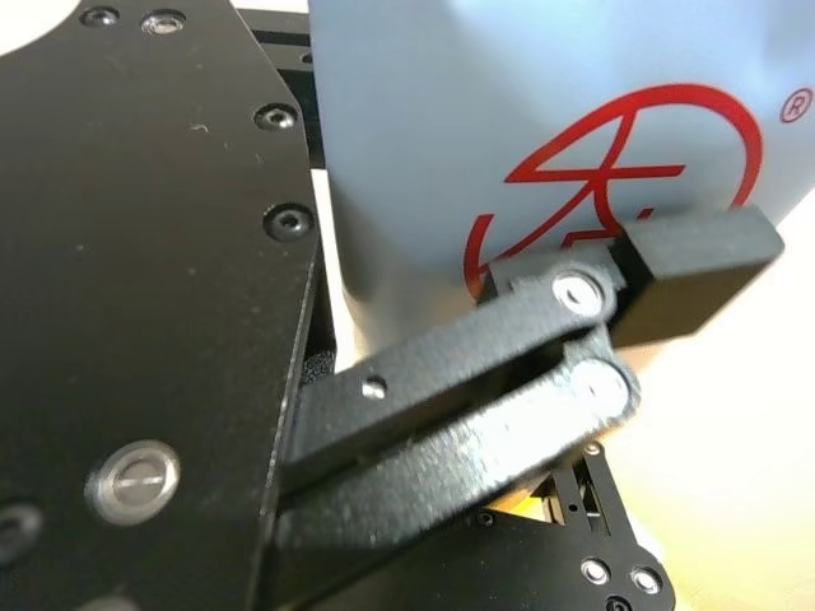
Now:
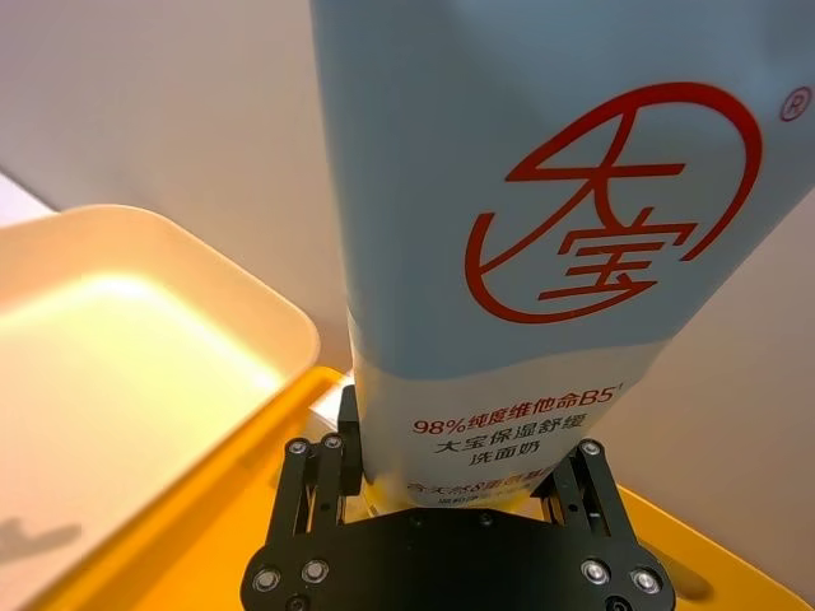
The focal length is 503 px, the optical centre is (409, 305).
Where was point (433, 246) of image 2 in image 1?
moved
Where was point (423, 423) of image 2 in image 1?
moved
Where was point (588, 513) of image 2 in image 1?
on the gripper
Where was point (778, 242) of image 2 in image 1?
out of view
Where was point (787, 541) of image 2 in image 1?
out of view
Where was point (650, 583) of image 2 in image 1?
on the gripper
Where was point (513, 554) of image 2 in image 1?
on the gripper
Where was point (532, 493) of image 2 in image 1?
on the gripper
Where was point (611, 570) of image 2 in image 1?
on the gripper
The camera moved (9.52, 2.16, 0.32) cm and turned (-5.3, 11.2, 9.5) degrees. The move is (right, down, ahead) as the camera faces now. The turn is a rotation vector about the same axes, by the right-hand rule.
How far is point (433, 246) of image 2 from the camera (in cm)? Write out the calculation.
Match in image 1: it moved, so can't triangulate
Estimated depth ~ 6.1 cm
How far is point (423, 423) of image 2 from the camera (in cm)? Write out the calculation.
Match in image 1: it moved, so can't triangulate
Estimated depth ~ 9.3 cm
